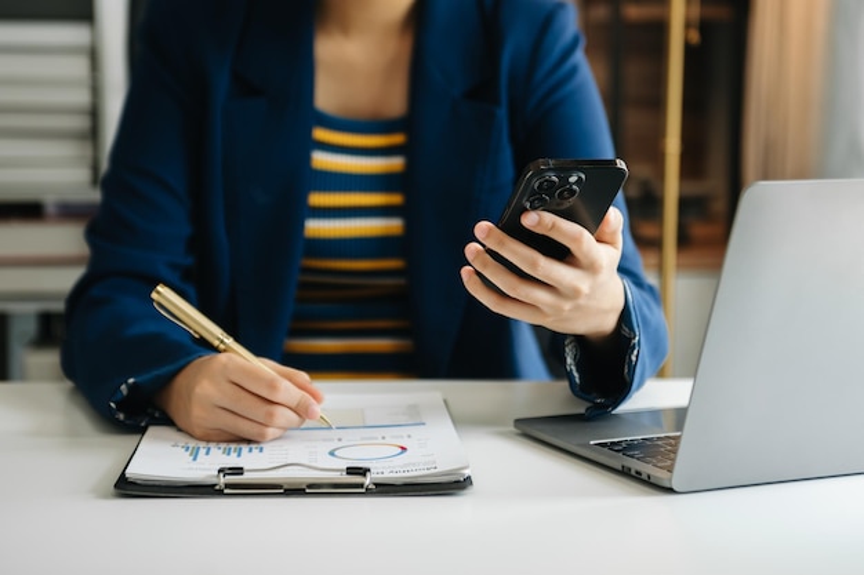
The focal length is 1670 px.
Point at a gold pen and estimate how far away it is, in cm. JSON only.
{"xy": [204, 328], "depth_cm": 113.8}
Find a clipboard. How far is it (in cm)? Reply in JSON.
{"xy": [313, 457], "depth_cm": 106.2}
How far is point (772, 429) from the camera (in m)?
1.00
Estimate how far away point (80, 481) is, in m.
1.04
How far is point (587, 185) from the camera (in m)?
1.05
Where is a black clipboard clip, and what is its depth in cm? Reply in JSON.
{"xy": [294, 481], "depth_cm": 101.1}
